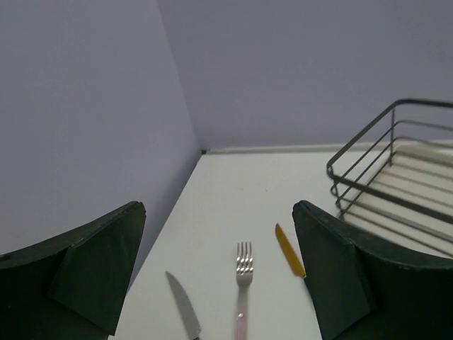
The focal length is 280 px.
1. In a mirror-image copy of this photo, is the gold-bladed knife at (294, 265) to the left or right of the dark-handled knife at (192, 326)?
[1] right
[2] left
[2]
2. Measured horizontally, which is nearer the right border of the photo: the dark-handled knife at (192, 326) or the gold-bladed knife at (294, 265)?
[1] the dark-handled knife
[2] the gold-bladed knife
[2]
